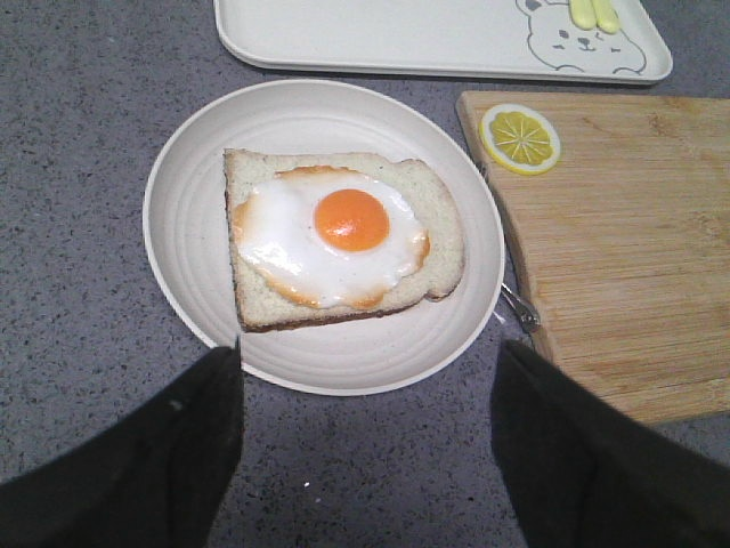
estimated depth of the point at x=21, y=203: 29.3 centimeters
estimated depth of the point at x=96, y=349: 26.6 centimeters
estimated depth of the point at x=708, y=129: 44.4 centimeters
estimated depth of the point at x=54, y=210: 29.6 centimeters
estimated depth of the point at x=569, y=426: 8.3 centimeters
